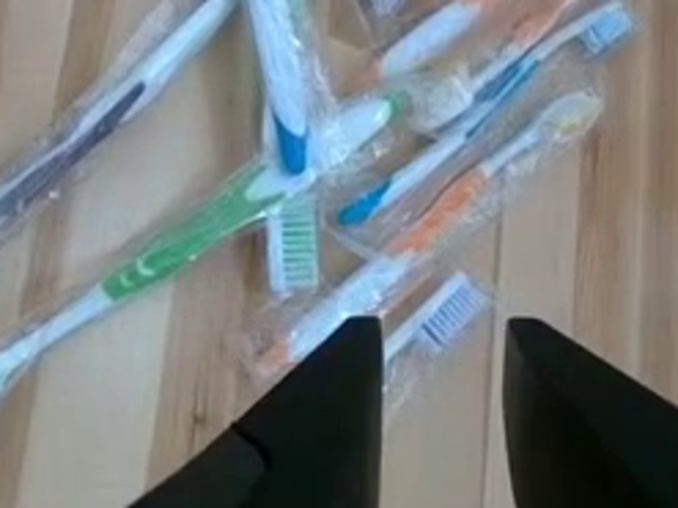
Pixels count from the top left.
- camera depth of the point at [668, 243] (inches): 16.1
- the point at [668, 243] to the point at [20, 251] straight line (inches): 11.5
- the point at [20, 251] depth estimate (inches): 9.4
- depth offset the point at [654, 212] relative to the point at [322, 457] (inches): 13.2
